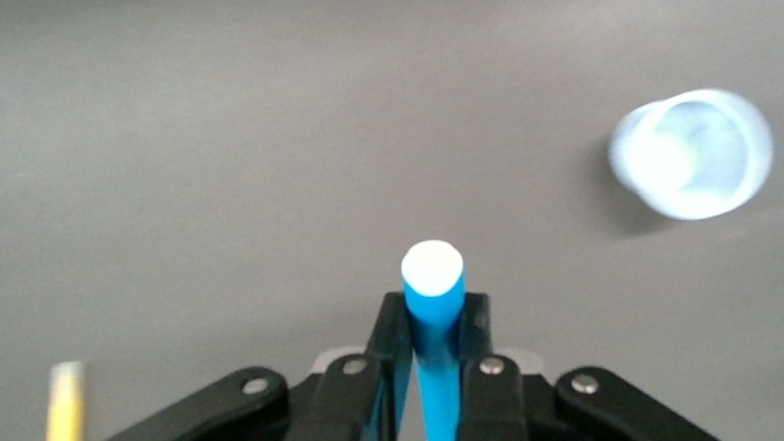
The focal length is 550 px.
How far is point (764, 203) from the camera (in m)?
0.482
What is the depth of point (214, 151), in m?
0.507
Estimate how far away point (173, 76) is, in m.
0.507
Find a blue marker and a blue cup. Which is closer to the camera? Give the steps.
Blue marker: pixel (433, 300), depth ≈ 13.3 cm
Blue cup: pixel (690, 156), depth ≈ 47.3 cm
Comparison: 13.3 < 47.3
Closer: blue marker
